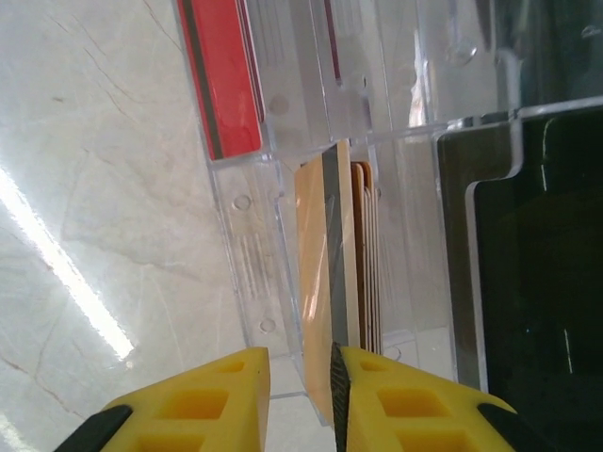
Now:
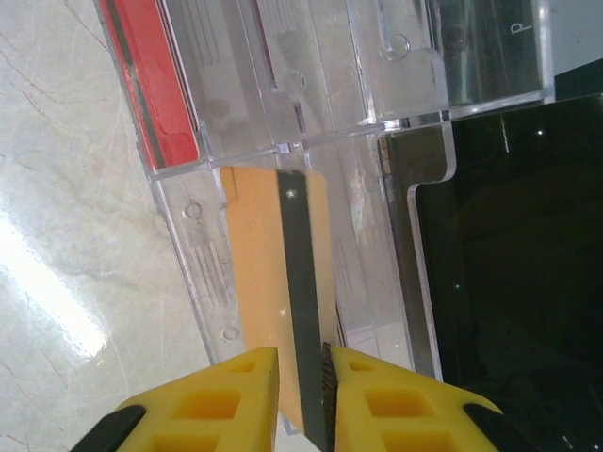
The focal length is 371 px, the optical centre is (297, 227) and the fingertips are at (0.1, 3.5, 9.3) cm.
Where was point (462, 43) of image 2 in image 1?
[528, 48]
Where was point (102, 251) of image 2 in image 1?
[168, 243]
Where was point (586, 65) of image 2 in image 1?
out of view
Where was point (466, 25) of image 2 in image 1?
[533, 31]
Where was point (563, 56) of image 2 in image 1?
out of view
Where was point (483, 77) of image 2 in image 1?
[550, 80]
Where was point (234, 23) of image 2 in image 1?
[300, 28]
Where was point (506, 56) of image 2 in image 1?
[574, 61]
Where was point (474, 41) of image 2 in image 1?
[540, 47]
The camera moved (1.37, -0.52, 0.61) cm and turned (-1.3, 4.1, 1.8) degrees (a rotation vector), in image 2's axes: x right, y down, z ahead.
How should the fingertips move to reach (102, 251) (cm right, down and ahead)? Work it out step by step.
In image 1: (168, 243)
Lens distortion: small
Corrected for the turn = (168, 243) rotated by (1.3, -4.1, -1.8) degrees = (138, 239)
Shift in x = 138 - 102 = 36 px
Pixels from centre = 138 - 297 = -159 px
Depth = (focal length × move right - pixels from centre × move ahead) / shift = (371 × 1.37 - (-159) × 0.61) / 36 = (508.27 - (-96.99)) / 36 = 605.26 / 36 = 16.8 cm
Right of the camera = (x - centre x) × depth / focal length = (102 - 297) × 16.8 / 371 = -8.8 cm
Down from the camera = (y - centre y) × depth / focal length = (251 - 227) × 16.8 / 371 = 1.1 cm
From the fingertips = (right, down, depth) - fingertips = (-8.8, 1.1, 16.8) - (0.1, 3.5, 9.3) = (-8.9, -2.4, 7.5) cm
Would the fingertips close on that exact spot? no
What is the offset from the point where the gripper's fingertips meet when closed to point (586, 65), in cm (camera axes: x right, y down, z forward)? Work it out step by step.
In image 1: out of view, so can't triangulate
Estimated depth ≈ 13.2 cm
Right of the camera = (x - centre x) × depth / focal length = (586 - 297) × 13.2 / 371 = 10.3 cm
Down from the camera = (y - centre y) × depth / focal length = (65 - 227) × 13.2 / 371 = -5.8 cm
From the fingertips = (right, down, depth) - fingertips = (10.3, -5.8, 13.2) - (0.1, 3.5, 9.3) = (10.2, -9.3, 3.9) cm
Would the fingertips close on that exact spot? no
